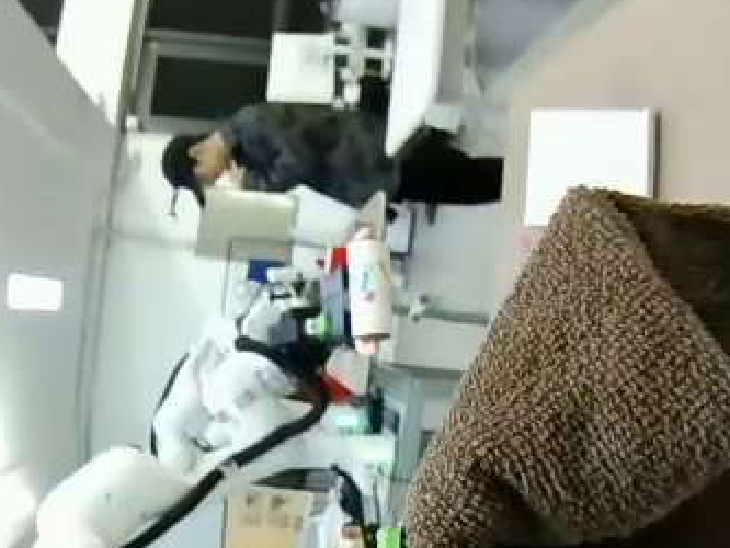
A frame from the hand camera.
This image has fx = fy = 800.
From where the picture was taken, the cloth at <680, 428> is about 11.8 cm away.
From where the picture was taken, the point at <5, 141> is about 373.7 cm away.
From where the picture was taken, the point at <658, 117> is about 66.3 cm away.
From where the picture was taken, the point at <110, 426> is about 526.9 cm away.
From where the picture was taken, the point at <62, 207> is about 477.4 cm away.
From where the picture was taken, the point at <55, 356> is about 480.1 cm away.
